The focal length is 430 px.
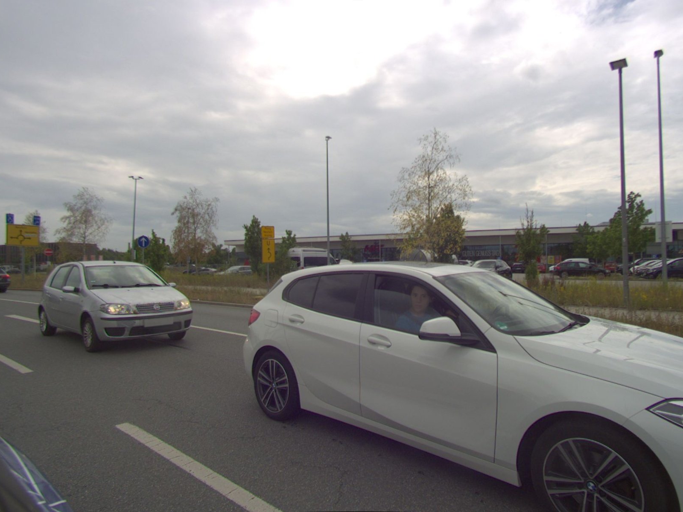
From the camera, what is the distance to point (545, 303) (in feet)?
12.0

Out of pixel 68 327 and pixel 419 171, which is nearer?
pixel 68 327

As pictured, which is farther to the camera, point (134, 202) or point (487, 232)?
point (487, 232)

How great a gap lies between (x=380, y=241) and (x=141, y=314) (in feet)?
219

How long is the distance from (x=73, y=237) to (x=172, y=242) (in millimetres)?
13406

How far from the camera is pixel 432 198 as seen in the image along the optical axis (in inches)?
759

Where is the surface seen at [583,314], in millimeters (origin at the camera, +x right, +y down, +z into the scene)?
(2031, 478, 3485)

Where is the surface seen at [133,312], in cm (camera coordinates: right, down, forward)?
(-329, 87, 690)

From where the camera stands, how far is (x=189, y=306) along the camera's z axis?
7826 mm

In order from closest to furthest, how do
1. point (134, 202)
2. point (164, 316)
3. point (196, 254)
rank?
point (164, 316), point (196, 254), point (134, 202)

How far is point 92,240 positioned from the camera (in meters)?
40.0

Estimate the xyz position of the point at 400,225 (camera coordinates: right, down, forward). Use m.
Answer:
(2.72, -1.33, 19.30)

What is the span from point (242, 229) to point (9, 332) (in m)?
25.2

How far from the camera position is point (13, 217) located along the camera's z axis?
95.6ft

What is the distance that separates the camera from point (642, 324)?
10.2 feet

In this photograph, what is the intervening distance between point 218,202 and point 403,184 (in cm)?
1637

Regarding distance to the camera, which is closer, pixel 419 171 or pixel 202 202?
pixel 419 171

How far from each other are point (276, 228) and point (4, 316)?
8.33 metres

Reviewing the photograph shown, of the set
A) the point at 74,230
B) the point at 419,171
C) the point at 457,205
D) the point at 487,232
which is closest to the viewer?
the point at 457,205

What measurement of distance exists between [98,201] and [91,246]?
4.55 m

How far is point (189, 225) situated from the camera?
2975cm

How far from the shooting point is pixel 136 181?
44.9m

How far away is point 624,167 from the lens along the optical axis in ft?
40.6
